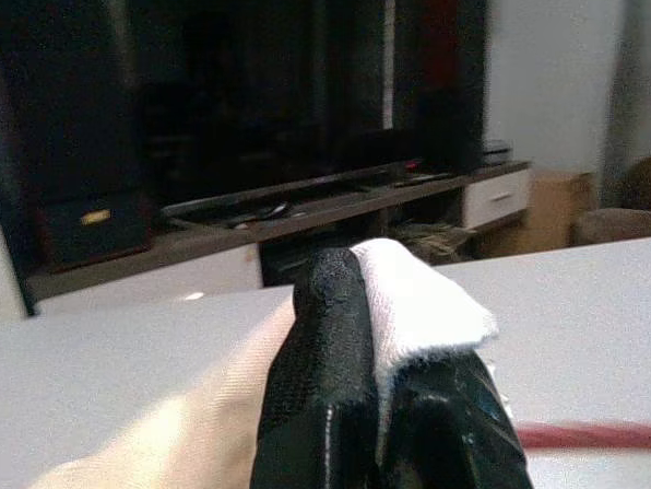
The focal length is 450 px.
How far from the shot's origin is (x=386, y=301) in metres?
0.075

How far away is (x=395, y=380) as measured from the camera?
0.062m

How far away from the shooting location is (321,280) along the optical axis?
0.080 m

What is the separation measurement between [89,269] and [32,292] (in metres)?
0.112

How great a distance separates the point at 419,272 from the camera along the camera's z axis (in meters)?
0.085

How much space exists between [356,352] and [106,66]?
1.058 metres

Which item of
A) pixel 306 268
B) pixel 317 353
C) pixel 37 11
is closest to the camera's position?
pixel 317 353

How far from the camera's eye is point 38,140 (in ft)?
2.913

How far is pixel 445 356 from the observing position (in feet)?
0.212

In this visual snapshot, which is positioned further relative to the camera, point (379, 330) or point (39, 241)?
point (39, 241)

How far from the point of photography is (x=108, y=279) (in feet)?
3.171

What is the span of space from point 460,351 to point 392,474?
0.78 inches

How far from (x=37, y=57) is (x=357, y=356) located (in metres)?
1.055

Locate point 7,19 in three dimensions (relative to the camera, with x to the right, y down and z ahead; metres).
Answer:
(-0.599, -0.424, 0.835)

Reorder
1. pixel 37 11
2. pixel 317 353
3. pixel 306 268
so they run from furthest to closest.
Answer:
pixel 37 11
pixel 306 268
pixel 317 353

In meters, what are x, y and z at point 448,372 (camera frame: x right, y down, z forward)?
(0.017, 0.018, 0.062)

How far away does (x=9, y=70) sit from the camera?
84.6 cm

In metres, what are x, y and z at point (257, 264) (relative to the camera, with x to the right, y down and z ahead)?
(-0.181, 0.052, 1.182)

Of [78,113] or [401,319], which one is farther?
[78,113]

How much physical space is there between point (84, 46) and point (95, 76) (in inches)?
2.28

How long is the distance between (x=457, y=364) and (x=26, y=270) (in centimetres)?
108.5

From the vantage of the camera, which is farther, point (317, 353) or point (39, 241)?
point (39, 241)

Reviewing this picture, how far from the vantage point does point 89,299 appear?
94.9cm
